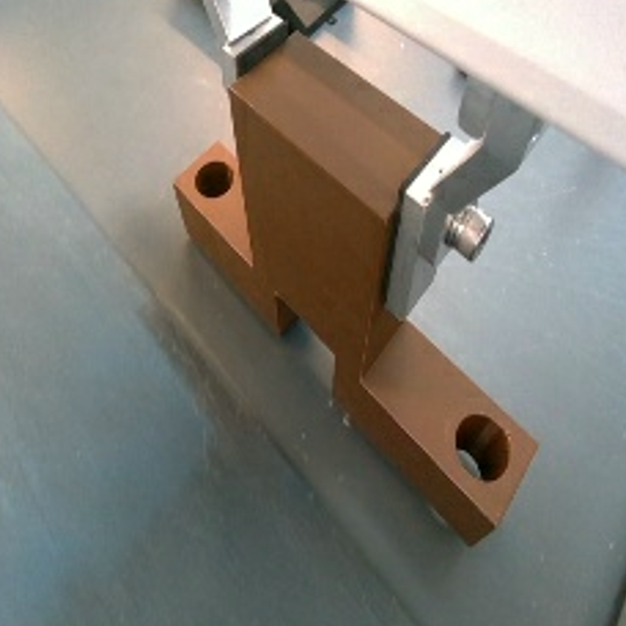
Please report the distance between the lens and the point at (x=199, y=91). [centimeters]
That's 28.2 centimeters.
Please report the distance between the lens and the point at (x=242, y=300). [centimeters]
That's 22.2 centimeters.
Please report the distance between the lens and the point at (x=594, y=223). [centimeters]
That's 24.5 centimeters.
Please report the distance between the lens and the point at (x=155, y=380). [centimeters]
That's 17.8 centimeters.
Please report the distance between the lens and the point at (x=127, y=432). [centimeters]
That's 16.9 centimeters.
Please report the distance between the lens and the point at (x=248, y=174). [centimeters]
That's 14.9 centimeters.
